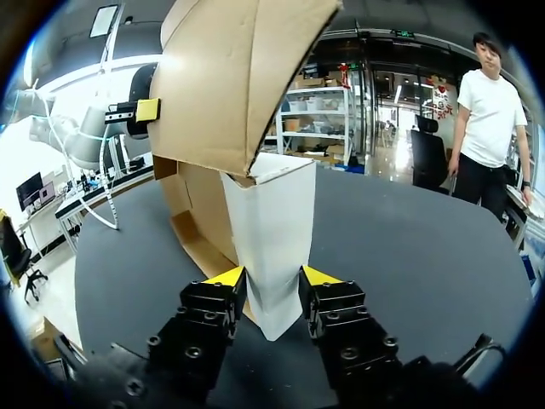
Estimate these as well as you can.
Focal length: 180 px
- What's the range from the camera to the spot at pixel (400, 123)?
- 3352 millimeters
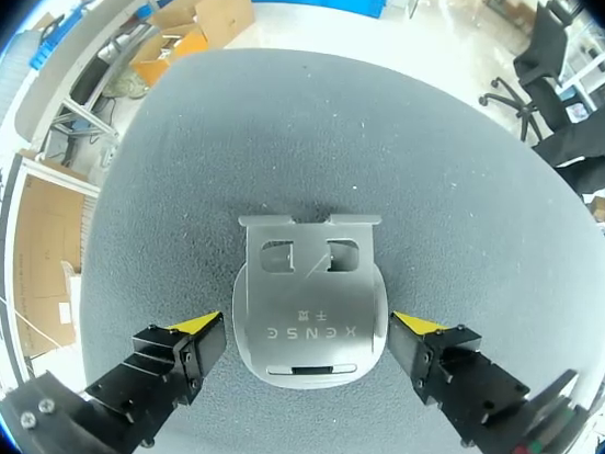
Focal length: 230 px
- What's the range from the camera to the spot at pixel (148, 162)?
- 137 millimeters
